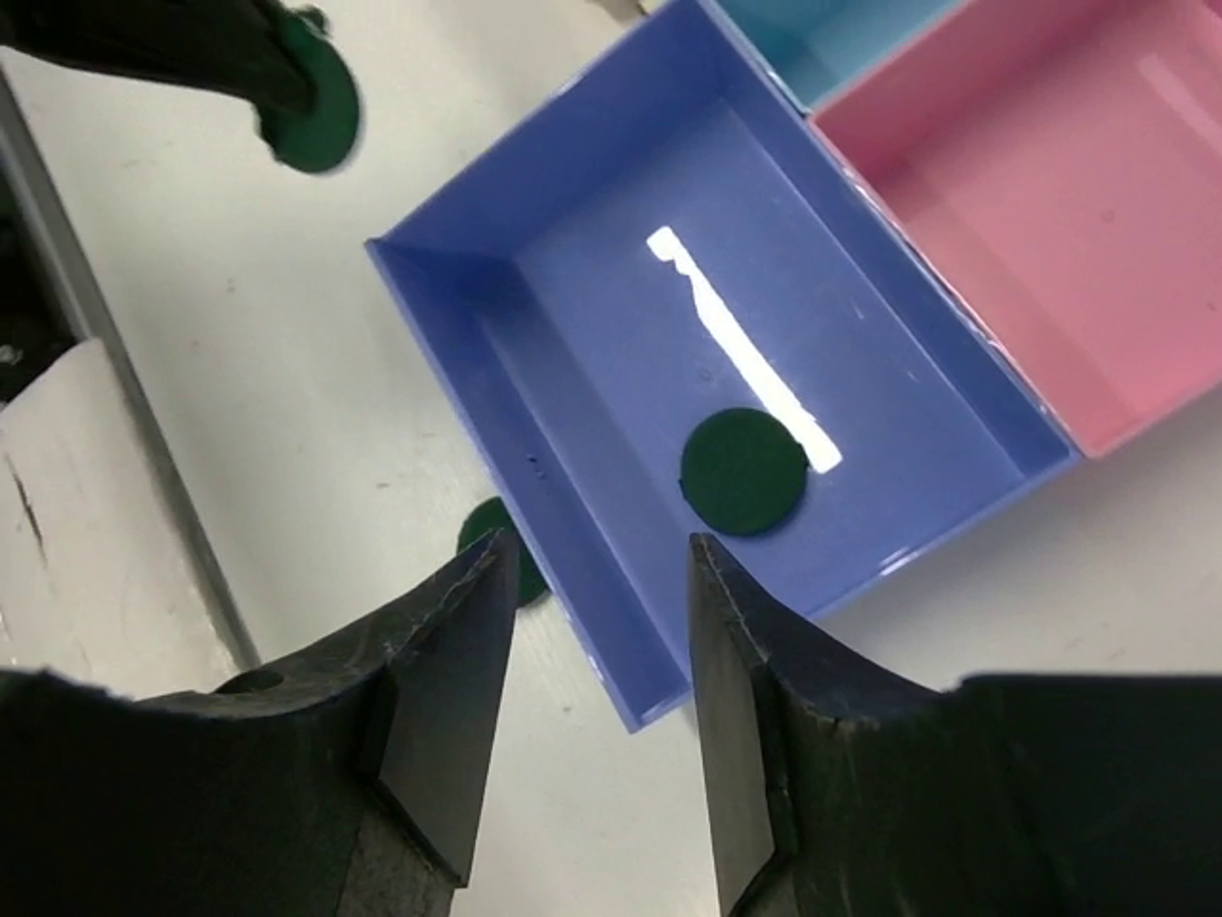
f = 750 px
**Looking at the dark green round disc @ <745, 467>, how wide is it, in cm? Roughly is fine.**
Just about 5 cm.

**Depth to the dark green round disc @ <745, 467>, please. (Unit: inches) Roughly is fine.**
I'd estimate 12 in.

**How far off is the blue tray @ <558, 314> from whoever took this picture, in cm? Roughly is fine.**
Maybe 36 cm.

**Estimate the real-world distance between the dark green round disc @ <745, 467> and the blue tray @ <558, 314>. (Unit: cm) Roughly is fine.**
Estimated: 12 cm.

